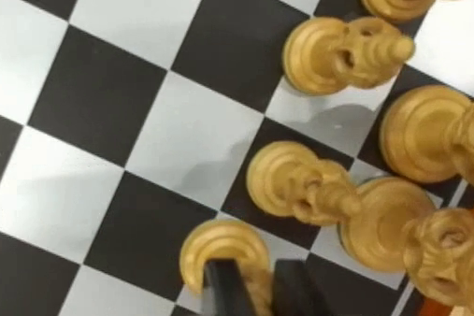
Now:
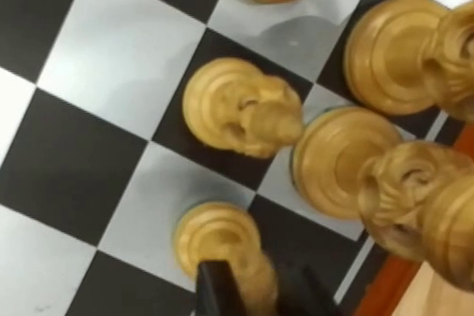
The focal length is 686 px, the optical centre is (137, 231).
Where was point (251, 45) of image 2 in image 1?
[301, 129]
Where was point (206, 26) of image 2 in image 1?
[264, 116]
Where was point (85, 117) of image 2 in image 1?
[165, 193]
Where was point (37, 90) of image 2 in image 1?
[125, 173]
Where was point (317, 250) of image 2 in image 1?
[364, 298]
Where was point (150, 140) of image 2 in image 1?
[219, 211]
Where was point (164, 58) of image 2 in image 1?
[229, 143]
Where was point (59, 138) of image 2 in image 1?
[143, 212]
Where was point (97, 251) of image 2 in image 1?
[176, 305]
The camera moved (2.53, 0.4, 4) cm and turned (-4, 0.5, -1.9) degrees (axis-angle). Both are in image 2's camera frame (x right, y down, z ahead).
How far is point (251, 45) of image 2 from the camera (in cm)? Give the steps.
Match in image 1: (301, 129)
Lens distortion: small
With the camera's turn undone = (301, 129) rotated by (4, -0.5, 1.9) degrees = (301, 85)
Parallax in x = 301 - 251 = 50 px
Pixels from centre = 301 - 137 = 164 px
Depth = (focal length * move right - pixels from centre * move ahead) / parallax = (686 * 2.53 - 164 * 4) / 50 = (1735.58 - 656) / 50 = 1079.58 / 50 = 21.6 cm
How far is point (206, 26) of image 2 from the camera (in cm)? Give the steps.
Match in image 1: (264, 116)
Lens distortion: small
With the camera's turn undone = (264, 116) rotated by (4, -0.5, 1.9) degrees = (264, 71)
Parallax in x = 264 - 206 = 58 px
Pixels from centre = 264 - 137 = 127 px
Depth = (focal length * move right - pixels from centre * move ahead) / parallax = (686 * 2.53 - 127 * 4) / 58 = (1735.58 - 508) / 58 = 1227.58 / 58 = 21.2 cm
